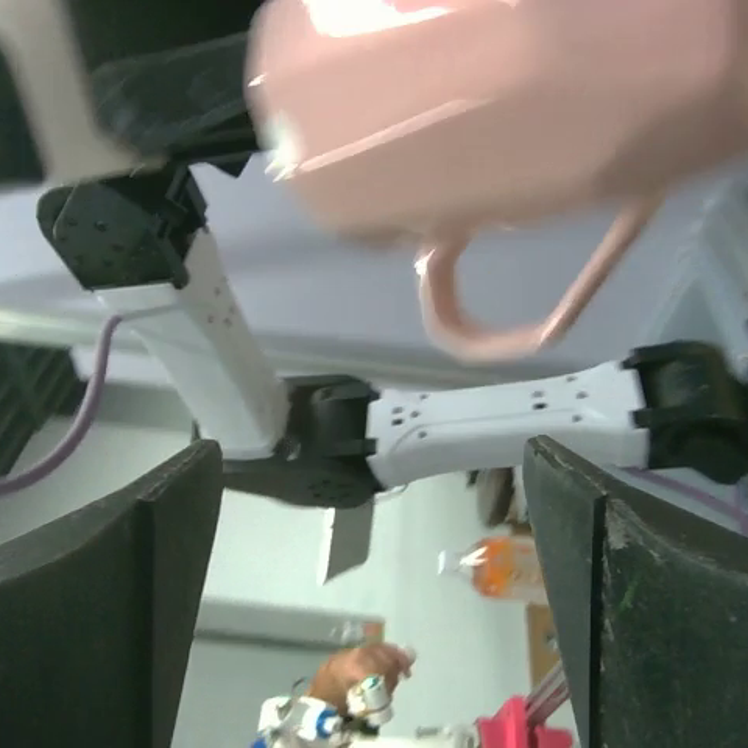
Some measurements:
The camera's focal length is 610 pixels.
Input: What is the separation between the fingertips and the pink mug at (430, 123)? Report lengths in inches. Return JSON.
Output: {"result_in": 3.0}
